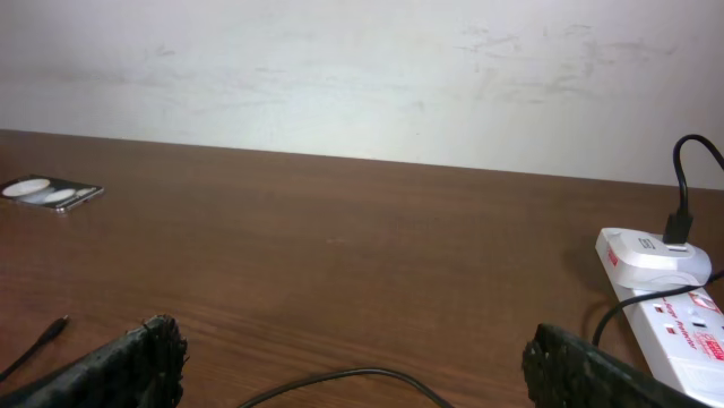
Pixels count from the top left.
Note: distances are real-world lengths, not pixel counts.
I'd like to know the distance between pixel (100, 195) and pixel (233, 329).
14.9 inches.
Compare pixel (279, 234) with pixel (233, 329): which one is closer to the camera?
Pixel (233, 329).
Compare pixel (146, 270) with pixel (613, 127): which one is closer to the camera?
Pixel (146, 270).
